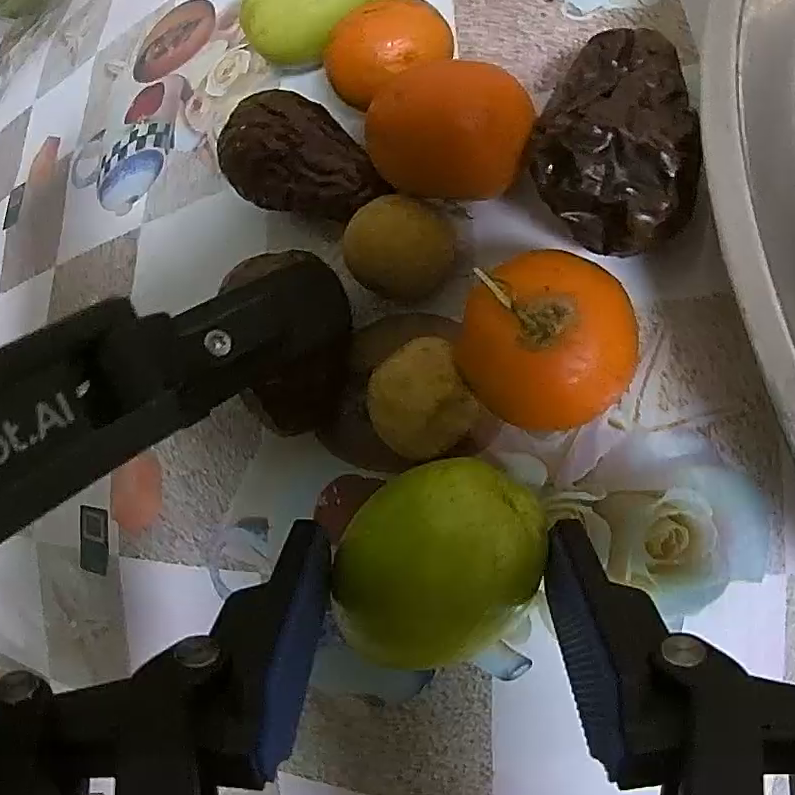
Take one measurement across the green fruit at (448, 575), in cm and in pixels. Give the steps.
Real size ≈ 3.5 cm
Edges: (366, 504), (505, 625)
Size in the image = √((505 - 366)² + (625 - 504)²) = 184 px
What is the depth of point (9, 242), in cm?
26.9
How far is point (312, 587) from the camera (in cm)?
10.2
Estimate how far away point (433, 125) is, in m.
0.125
